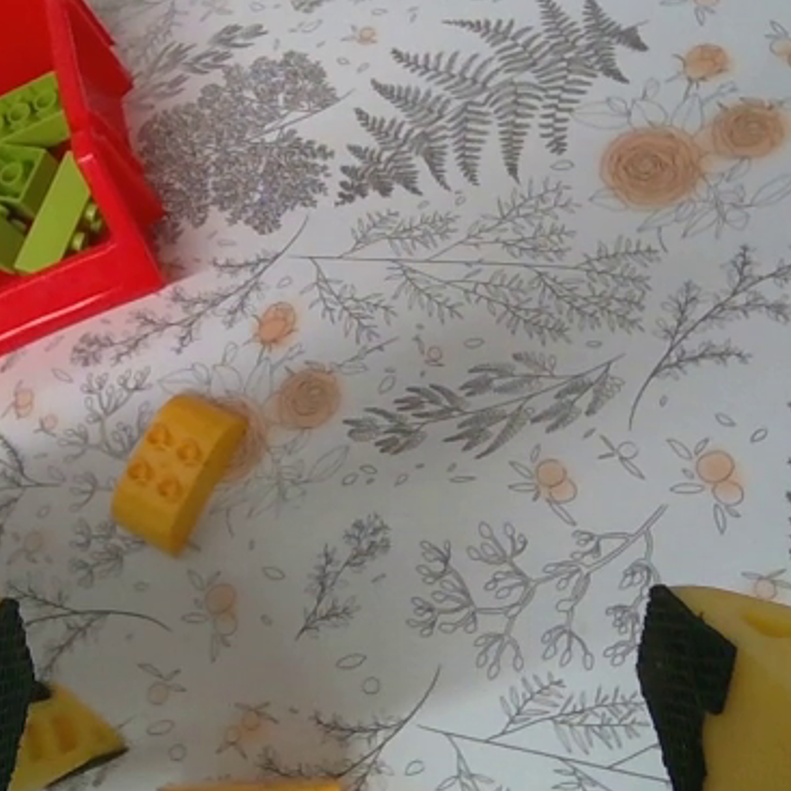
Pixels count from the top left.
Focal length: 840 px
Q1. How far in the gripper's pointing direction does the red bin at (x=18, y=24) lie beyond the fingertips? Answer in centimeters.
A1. Moving straight along its axis, the tool tip reaches the level of the red bin at (x=18, y=24) after 38.2 centimeters.

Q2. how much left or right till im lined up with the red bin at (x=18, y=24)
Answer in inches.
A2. The arm's lateral step to align the jaws with the red bin at (x=18, y=24) is 6.1 inches to the left.

